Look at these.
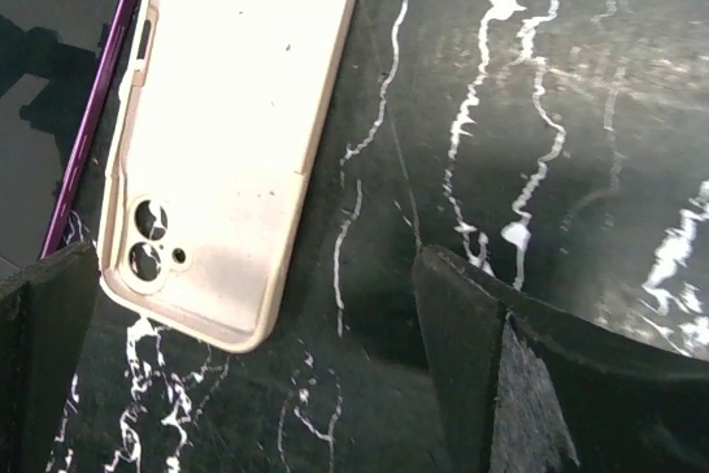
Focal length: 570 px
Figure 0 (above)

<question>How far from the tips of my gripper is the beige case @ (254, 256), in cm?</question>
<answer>Around 5.3 centimeters</answer>
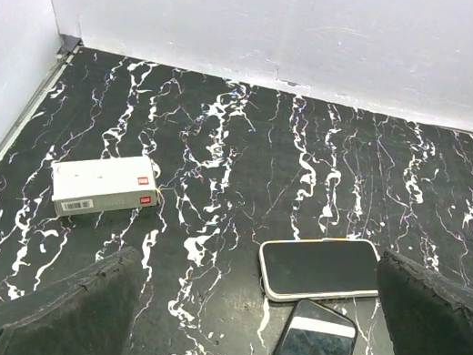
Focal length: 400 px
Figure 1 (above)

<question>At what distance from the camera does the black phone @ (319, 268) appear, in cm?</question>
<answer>Around 46.8 centimeters</answer>
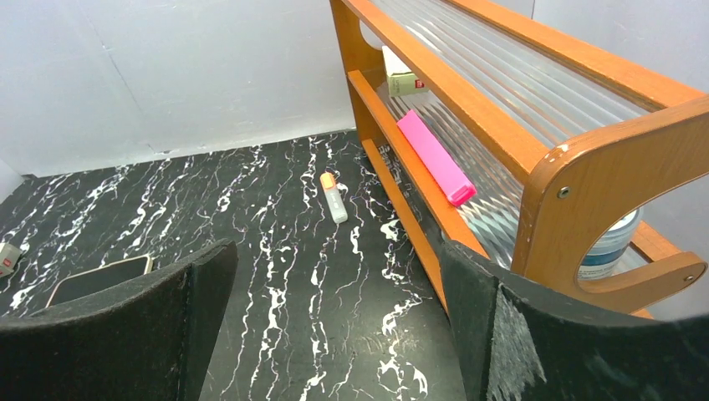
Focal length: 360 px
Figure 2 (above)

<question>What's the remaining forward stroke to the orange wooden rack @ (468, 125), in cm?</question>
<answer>Around 8.4 centimeters</answer>
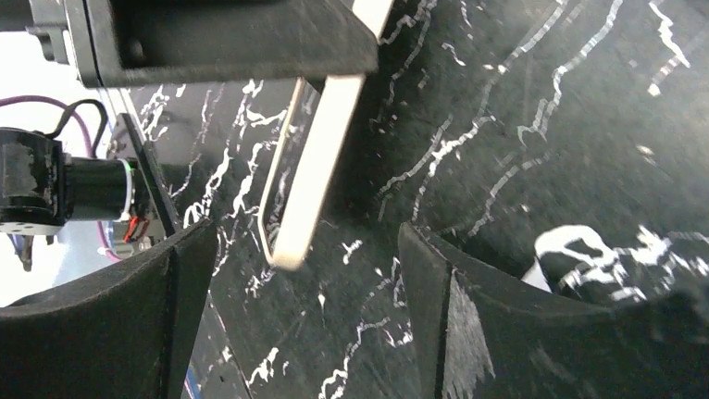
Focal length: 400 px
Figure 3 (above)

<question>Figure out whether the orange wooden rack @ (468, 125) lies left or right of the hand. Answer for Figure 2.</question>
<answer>Right</answer>
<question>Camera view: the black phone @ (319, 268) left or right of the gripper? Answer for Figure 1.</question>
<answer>Right</answer>
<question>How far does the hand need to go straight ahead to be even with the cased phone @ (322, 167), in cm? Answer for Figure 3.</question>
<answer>Around 0.9 centimeters</answer>
